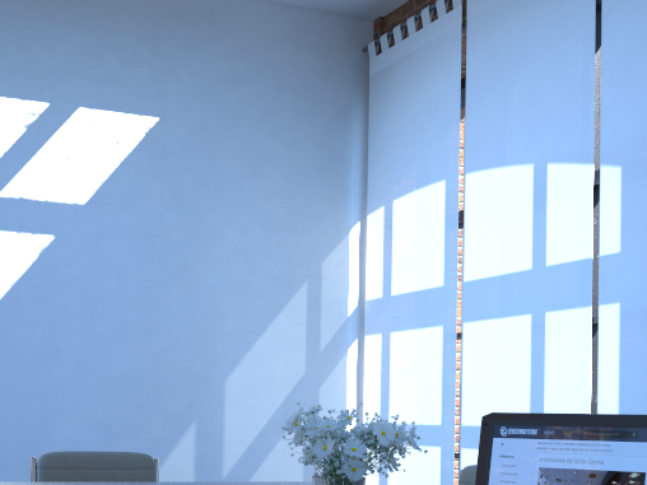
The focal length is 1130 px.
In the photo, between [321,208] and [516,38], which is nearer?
[516,38]

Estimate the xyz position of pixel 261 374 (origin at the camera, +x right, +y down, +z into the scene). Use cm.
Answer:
(-43, 91, 773)

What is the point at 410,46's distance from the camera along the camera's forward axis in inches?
306

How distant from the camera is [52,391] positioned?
710 centimetres

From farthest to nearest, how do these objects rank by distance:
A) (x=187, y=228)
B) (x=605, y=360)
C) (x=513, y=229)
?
(x=187, y=228), (x=513, y=229), (x=605, y=360)

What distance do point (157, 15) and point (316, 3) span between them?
1.15 m

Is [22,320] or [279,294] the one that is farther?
[279,294]

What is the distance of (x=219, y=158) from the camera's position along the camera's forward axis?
7.81m

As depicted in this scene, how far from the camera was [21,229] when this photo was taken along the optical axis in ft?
23.5

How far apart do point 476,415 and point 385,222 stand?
1.78 metres

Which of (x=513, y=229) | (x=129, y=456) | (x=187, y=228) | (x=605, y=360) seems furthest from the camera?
(x=187, y=228)

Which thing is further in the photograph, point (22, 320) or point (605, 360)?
point (22, 320)

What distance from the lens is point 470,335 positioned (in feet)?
22.2

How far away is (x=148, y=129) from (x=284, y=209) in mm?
1093

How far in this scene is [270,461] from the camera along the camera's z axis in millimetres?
7669

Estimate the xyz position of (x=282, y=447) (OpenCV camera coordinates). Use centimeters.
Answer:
(-29, 142, 772)

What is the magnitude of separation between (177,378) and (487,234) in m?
2.28

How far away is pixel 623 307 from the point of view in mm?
5560

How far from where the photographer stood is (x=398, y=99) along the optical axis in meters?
7.87

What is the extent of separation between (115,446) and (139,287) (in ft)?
3.48

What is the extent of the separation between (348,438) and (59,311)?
508 centimetres

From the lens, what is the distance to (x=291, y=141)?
26.5ft

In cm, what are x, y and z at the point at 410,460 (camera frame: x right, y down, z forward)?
(57, 141, 725)
